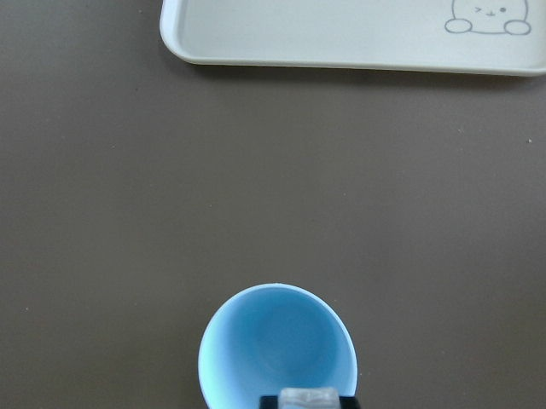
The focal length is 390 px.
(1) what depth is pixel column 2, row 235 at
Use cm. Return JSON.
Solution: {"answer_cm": 31.1}
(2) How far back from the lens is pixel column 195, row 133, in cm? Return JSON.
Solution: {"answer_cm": 30.5}
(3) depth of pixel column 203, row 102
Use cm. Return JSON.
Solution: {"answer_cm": 30.9}
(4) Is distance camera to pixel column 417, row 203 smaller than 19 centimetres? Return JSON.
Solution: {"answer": false}
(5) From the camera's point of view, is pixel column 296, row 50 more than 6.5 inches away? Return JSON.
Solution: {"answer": true}
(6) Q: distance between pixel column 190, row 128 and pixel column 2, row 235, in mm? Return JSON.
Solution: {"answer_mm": 172}
